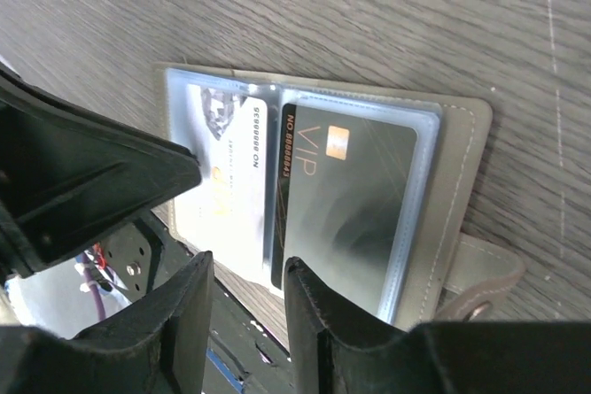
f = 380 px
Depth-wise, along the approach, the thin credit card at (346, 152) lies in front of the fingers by 0.02 m.
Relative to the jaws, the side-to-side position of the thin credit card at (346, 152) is 0.04 m to the right.
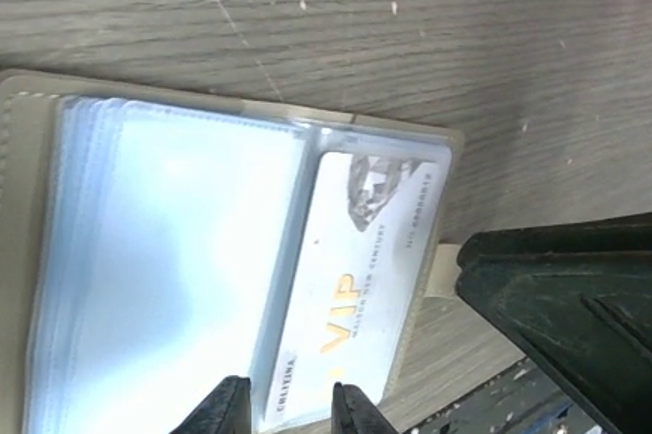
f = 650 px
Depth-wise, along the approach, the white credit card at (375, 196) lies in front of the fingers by 0.07 m.
